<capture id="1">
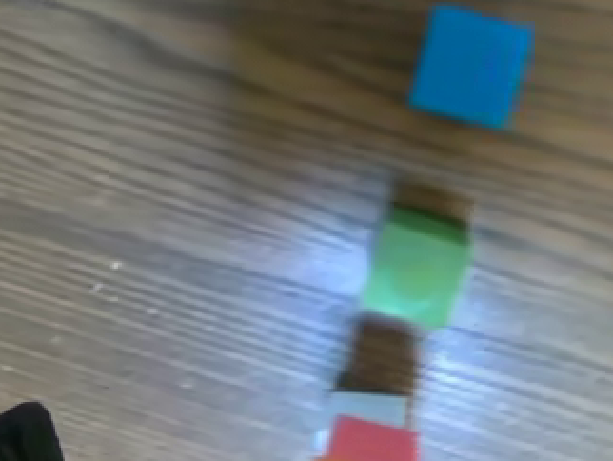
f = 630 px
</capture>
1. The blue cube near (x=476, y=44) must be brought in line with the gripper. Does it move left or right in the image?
left
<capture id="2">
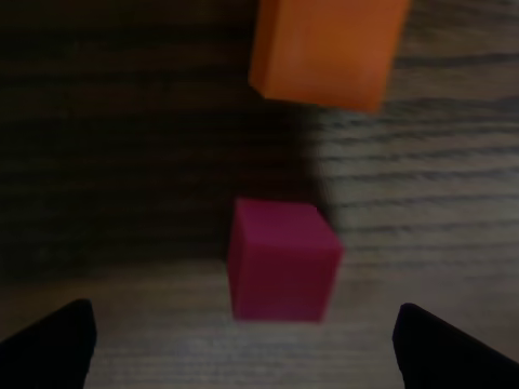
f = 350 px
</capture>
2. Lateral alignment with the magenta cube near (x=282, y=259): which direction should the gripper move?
right
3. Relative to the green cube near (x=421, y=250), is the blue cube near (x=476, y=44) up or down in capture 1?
up
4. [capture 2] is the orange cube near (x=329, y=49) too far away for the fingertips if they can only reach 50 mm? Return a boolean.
true
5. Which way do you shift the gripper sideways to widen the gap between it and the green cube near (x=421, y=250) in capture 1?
left
